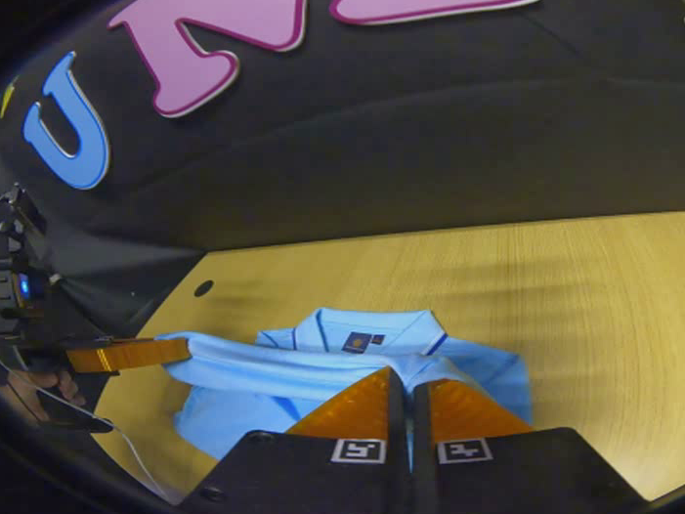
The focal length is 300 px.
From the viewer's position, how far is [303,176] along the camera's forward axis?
334mm

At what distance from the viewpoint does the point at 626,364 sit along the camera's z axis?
135 mm

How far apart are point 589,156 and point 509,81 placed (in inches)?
5.06

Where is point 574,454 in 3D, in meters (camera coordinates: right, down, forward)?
(0.056, 0.061, 0.039)

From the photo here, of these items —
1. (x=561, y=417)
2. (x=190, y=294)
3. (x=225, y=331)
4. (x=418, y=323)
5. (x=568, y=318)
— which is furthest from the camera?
(x=190, y=294)

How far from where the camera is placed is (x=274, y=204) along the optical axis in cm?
40.2

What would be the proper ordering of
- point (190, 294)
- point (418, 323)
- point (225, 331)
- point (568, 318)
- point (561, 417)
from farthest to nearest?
point (190, 294)
point (225, 331)
point (418, 323)
point (568, 318)
point (561, 417)

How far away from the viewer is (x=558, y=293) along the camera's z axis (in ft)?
0.757

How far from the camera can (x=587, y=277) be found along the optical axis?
224 mm

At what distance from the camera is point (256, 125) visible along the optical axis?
0.266 meters

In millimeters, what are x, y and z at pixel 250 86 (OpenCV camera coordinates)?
(-98, -178, 218)

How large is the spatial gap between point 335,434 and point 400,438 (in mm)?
21

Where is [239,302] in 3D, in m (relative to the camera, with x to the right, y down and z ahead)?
(-0.174, 0.083, 0.464)

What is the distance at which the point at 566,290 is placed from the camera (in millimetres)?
227

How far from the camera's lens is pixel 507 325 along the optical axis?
9.22 inches

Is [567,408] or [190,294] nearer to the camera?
[567,408]

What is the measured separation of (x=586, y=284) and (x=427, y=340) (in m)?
0.178

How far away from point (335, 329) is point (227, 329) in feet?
0.665

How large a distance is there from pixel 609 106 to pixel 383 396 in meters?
0.303

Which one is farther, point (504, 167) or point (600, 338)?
point (504, 167)

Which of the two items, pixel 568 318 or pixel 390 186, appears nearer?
pixel 568 318

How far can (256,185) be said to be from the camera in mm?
363

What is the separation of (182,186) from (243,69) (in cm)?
25.3
